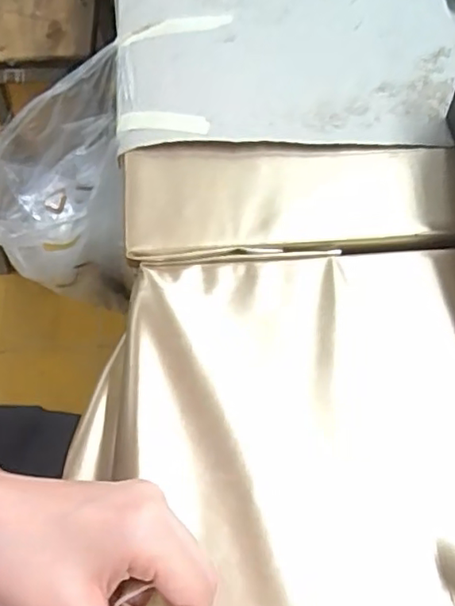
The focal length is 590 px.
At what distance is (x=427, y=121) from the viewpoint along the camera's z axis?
1.692ft

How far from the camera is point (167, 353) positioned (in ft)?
1.39

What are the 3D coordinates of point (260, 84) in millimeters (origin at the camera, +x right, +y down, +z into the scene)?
(31, -190, 531)

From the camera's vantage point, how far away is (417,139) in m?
0.51

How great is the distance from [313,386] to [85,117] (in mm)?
383

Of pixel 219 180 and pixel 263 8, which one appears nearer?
pixel 219 180

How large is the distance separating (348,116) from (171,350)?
258 mm

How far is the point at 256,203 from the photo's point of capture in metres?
0.47

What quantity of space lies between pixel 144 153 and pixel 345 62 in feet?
0.67

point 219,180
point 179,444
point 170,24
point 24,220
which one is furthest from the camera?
point 24,220

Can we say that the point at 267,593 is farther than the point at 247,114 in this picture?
No

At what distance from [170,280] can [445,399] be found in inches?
8.92

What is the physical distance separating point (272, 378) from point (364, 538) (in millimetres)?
126

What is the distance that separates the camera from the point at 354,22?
573 mm

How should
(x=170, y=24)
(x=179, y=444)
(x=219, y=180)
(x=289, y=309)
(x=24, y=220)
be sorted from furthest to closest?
(x=24, y=220), (x=170, y=24), (x=219, y=180), (x=289, y=309), (x=179, y=444)

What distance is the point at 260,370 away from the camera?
42.9cm

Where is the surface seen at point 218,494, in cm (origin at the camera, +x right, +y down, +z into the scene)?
(-0.5, 12.6, 37.8)

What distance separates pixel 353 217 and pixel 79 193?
31.3 centimetres

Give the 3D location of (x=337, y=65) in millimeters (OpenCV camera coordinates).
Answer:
(100, -213, 545)

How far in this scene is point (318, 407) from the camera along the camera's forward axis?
42.1 cm

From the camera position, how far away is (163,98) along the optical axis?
0.53 m

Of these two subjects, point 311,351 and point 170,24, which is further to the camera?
point 170,24

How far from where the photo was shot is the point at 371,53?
1.823ft
